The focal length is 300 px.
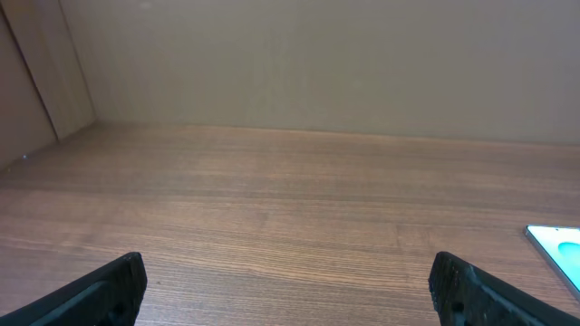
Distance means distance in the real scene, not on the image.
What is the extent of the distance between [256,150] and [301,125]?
0.13 meters

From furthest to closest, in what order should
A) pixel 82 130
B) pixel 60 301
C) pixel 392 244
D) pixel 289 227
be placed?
pixel 82 130 > pixel 289 227 > pixel 392 244 > pixel 60 301

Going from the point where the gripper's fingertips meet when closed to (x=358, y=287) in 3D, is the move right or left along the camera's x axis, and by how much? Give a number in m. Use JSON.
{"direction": "right", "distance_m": 0.069}

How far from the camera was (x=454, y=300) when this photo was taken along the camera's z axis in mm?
82

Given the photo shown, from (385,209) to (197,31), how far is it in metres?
0.48

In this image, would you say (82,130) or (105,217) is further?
(82,130)

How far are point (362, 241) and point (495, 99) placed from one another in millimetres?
432

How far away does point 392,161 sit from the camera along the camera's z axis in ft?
1.72

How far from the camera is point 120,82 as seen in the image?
654 millimetres

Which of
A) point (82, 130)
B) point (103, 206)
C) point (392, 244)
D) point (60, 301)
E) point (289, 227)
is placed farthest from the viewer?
point (82, 130)

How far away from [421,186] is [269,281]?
0.28 m

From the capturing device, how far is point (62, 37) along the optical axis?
615mm

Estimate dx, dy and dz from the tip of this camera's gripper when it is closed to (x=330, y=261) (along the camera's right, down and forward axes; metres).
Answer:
(0.045, 0.074, 0.228)

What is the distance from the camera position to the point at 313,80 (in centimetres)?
59.0

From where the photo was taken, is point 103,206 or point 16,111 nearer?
point 103,206

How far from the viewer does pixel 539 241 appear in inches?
13.36

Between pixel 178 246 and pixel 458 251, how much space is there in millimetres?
324

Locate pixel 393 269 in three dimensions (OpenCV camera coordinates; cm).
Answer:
(11.1, 11.3, 31.3)

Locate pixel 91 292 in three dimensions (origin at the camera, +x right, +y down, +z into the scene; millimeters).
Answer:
(-47, 31, 69)

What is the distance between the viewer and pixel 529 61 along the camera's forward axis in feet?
1.70

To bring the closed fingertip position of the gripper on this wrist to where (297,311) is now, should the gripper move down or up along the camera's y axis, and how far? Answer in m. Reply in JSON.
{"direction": "down", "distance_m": 0.103}

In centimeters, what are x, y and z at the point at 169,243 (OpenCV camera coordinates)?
(-14.3, 9.4, 34.6)

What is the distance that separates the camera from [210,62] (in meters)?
0.60

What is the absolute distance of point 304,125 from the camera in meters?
0.64

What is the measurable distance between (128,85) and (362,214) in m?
0.58

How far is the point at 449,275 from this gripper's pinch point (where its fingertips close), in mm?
48

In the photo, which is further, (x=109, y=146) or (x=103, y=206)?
(x=109, y=146)
